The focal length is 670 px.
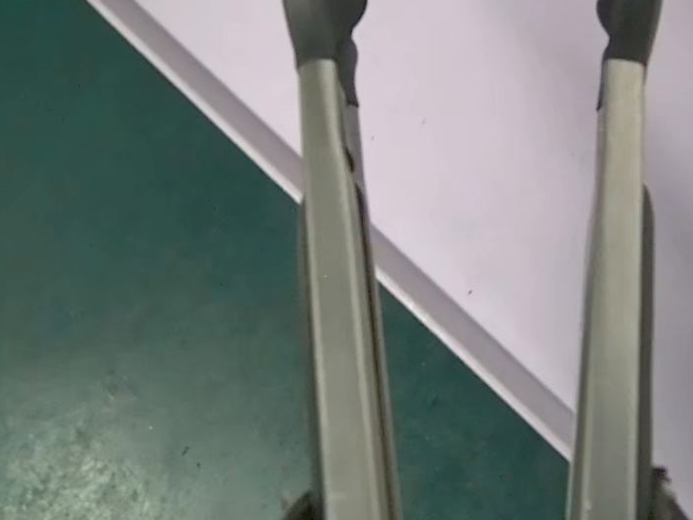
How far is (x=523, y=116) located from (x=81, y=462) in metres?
0.177

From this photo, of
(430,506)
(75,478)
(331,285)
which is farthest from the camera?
(75,478)

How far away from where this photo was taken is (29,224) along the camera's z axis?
25.6 cm

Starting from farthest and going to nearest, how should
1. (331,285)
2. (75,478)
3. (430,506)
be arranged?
(75,478) → (430,506) → (331,285)

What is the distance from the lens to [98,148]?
0.840 ft

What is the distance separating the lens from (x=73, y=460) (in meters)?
0.240

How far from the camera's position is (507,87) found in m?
0.230

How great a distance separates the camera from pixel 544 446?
0.213m

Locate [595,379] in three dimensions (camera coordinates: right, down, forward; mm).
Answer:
(33, 15, 86)

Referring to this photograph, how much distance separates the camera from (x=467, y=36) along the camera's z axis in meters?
0.235

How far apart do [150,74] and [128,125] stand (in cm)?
1.9

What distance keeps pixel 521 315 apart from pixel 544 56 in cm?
8.7

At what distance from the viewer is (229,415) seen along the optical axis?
23.3 centimetres

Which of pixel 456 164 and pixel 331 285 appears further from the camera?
pixel 456 164

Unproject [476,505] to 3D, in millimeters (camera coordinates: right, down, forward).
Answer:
(42, 70, 215)

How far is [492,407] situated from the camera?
8.58 inches

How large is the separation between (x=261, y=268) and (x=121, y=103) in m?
0.079

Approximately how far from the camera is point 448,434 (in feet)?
0.720

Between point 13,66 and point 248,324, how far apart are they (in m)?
0.128

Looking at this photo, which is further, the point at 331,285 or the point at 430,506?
the point at 430,506

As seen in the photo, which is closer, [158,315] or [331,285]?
[331,285]

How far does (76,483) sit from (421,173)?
14.1 centimetres

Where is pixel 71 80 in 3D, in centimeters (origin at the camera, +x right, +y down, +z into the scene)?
(-9.7, -6.3, 26.2)
